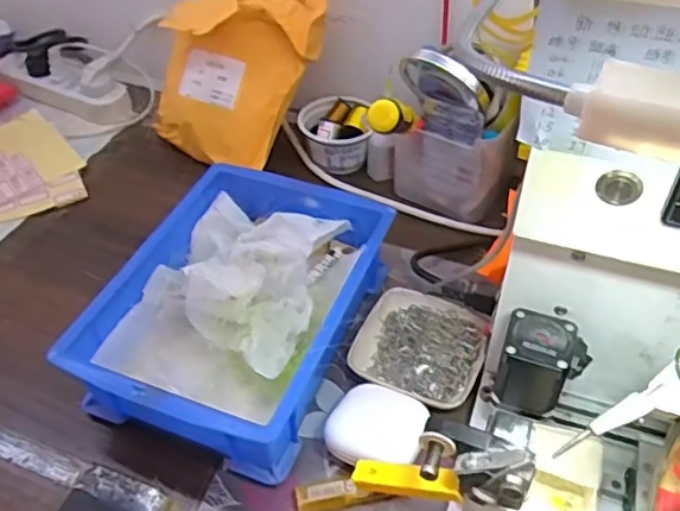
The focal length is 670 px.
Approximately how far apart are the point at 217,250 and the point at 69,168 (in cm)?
25.9

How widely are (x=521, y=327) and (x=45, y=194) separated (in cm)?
52.3

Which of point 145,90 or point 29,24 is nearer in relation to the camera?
point 145,90

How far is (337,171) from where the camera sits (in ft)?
2.341

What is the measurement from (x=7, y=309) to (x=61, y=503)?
21.3cm

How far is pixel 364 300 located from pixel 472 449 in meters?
0.250

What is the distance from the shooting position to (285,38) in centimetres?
66.3

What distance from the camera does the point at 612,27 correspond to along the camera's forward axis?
274 mm

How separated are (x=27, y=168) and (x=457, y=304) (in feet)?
1.658

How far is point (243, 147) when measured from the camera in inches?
27.12

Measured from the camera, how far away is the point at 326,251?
1.976 ft

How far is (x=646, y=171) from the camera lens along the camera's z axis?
317 millimetres

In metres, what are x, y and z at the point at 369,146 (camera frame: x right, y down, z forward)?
(0.031, -0.112, 0.692)

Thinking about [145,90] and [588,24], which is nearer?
[588,24]

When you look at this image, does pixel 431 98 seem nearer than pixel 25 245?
Yes

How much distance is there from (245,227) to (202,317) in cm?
11.0

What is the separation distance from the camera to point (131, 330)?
1.732 feet

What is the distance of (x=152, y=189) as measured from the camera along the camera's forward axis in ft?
2.329

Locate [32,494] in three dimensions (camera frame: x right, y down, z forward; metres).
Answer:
(-0.218, 0.170, 0.475)

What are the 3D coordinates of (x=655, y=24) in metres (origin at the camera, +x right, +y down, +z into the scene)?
(0.127, -0.093, 0.268)

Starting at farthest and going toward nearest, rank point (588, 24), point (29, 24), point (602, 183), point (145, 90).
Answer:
point (29, 24) > point (145, 90) > point (602, 183) > point (588, 24)

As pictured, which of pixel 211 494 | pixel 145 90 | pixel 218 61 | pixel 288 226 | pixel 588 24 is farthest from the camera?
pixel 145 90

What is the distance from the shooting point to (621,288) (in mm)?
413
